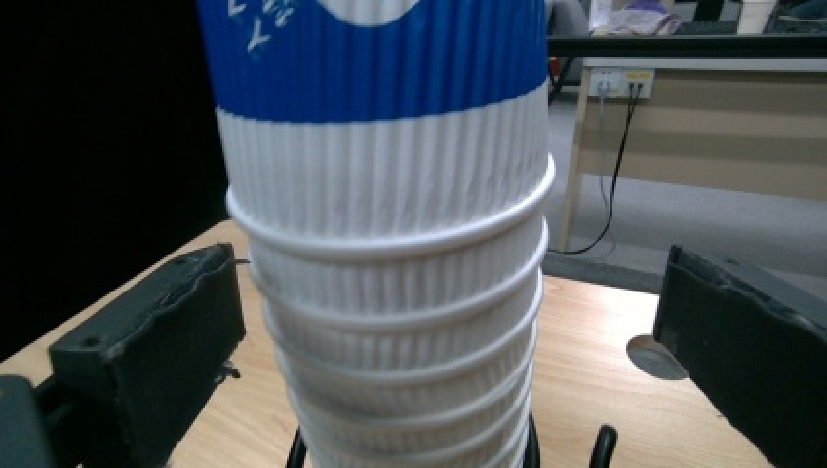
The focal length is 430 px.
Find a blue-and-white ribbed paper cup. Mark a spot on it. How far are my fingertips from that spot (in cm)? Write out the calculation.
Where the fingertips would meet: pixel (445, 258), depth ~ 11.2 cm
Blue-and-white ribbed paper cup: pixel (381, 92), depth ~ 6.6 cm
Ahead = object depth - fingertip depth = 6.6 - 11.2 = -4.6 cm
Right of the fingertips ~ -1.4 cm
Down from the fingertips ~ -2.8 cm
Straight-line distance = sqrt(ahead**2 + right**2 + down**2) = sqrt((-4.6)**2 + (-1.4)**2 + (-2.8)**2) = 5.6 cm
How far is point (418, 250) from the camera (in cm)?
7.6
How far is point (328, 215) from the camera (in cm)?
7.6
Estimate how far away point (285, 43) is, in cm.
6.4
